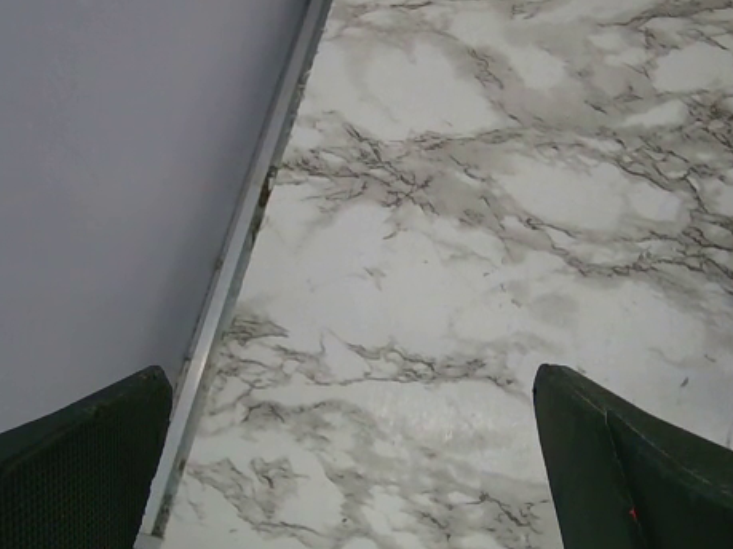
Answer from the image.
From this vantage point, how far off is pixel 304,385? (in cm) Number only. 37.9
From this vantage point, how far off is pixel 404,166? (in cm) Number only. 42.2
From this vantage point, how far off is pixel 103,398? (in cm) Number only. 11.7
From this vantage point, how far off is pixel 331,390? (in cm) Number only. 37.4
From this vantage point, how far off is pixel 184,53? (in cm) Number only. 38.2
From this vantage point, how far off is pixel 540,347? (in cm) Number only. 35.9
